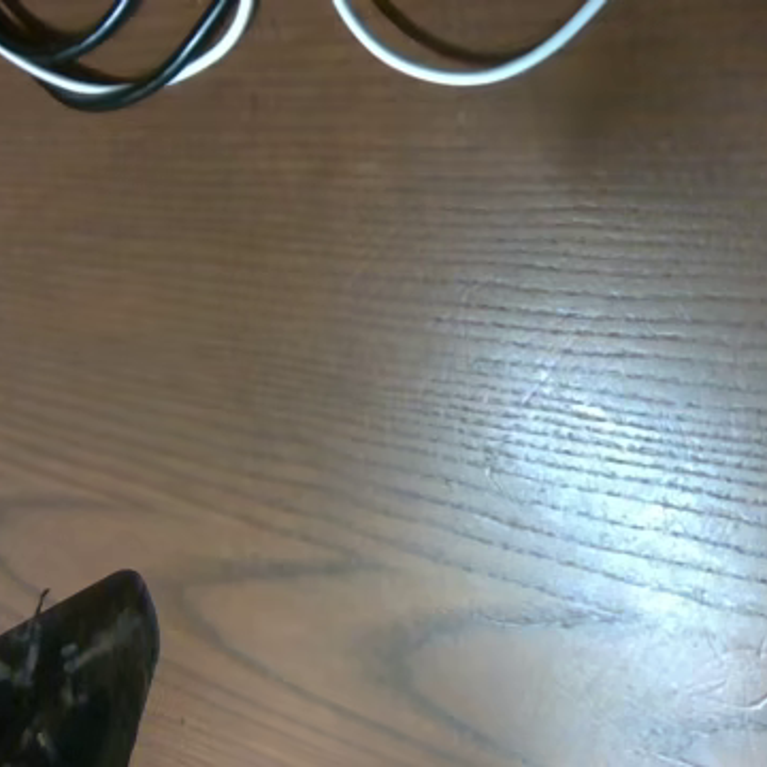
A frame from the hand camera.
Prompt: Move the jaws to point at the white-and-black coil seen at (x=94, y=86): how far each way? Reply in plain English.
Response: Move the gripper 116 millimeters left and 66 millimeters up.

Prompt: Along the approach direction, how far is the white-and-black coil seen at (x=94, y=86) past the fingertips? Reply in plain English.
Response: 148 millimeters in the pointing direction.

